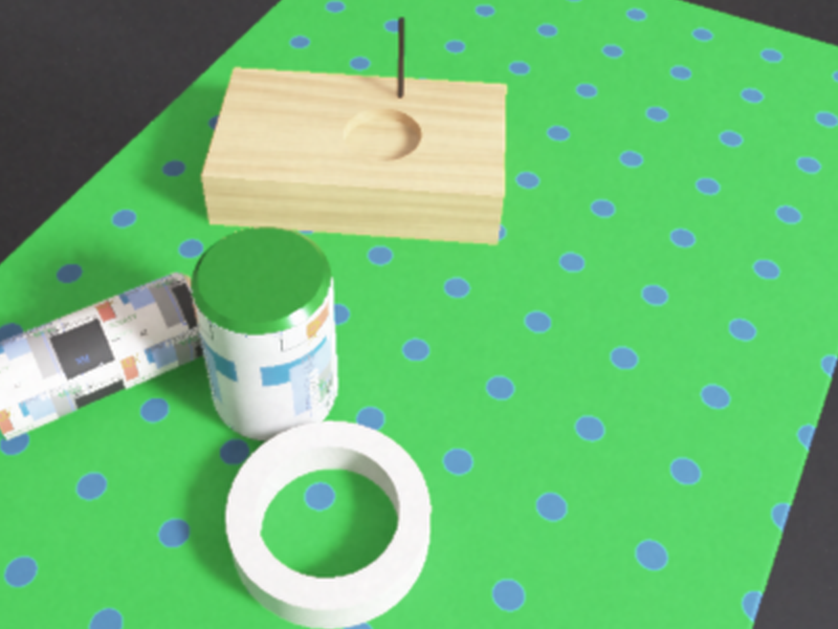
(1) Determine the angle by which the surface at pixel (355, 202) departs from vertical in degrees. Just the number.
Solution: 0
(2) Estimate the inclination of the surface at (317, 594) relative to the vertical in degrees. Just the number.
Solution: 90
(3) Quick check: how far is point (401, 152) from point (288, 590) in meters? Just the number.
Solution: 0.311
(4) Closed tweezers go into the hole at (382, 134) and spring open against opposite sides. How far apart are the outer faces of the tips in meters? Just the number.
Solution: 0.054
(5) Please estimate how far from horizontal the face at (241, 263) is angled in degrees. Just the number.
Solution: 0
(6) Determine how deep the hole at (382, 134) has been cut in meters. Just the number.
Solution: 0.010
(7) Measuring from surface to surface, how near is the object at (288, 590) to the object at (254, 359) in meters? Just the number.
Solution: 0.006
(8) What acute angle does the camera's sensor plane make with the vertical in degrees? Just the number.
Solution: 52
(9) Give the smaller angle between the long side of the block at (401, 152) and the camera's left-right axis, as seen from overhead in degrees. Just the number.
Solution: 4
